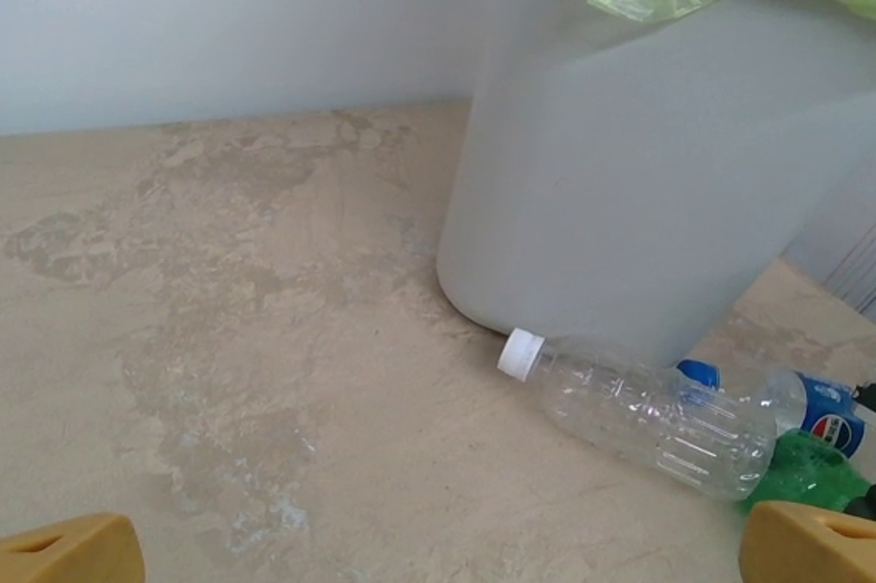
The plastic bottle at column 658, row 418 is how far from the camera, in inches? Approximately 14.2 in.
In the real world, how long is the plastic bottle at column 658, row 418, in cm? 16.9 cm, roughly.
